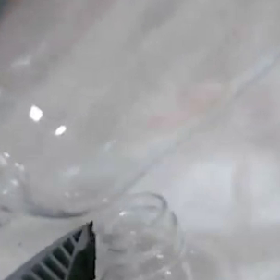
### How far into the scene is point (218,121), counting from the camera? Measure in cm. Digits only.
11.6

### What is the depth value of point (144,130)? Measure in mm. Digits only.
115

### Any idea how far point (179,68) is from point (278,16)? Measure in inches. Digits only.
1.1

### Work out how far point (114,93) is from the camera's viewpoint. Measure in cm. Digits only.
11.1

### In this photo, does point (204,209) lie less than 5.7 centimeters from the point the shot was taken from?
No.

